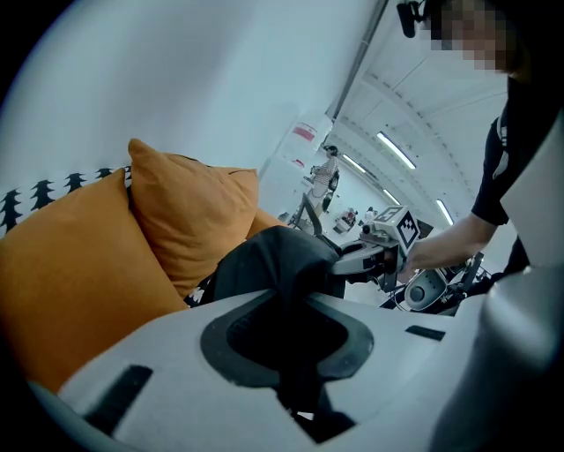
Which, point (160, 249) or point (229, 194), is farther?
point (229, 194)

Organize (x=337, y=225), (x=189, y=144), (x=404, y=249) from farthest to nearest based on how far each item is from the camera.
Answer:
(x=337, y=225)
(x=189, y=144)
(x=404, y=249)

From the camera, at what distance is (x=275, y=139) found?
0.877 metres

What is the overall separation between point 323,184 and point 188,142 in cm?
216.6

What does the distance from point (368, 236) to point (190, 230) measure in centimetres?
35.5

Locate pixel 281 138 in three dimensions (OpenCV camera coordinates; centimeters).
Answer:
(-0.3, -70.3, 95.9)

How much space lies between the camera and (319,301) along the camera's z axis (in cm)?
8.7

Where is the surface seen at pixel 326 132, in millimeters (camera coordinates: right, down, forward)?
(360, -748, 918)

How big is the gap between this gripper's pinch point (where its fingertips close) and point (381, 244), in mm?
184

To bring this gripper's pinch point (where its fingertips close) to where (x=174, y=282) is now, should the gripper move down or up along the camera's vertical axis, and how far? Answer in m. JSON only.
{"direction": "down", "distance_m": 0.069}

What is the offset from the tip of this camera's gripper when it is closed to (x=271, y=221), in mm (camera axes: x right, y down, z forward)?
(-61, -76, 586)

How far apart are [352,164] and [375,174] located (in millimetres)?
980

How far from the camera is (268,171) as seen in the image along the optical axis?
1016 mm

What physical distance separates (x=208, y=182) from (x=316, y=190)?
220.0 centimetres

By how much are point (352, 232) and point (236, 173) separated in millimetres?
4770

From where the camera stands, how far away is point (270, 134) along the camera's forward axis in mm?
769

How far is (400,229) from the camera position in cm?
17.8

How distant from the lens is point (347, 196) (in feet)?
14.728

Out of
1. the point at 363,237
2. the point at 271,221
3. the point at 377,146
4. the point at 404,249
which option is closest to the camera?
the point at 404,249

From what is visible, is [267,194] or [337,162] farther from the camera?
[337,162]

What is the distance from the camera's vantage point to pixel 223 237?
14.85 inches

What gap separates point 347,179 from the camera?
14.235ft

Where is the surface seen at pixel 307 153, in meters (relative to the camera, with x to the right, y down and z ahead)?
(0.201, -0.577, 0.976)

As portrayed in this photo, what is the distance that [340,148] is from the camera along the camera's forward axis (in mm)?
4294

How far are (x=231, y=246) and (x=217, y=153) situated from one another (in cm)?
38.2

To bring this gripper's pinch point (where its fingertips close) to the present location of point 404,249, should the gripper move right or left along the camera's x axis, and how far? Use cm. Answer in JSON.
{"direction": "right", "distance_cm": 20.0}

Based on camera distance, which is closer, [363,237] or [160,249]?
[160,249]
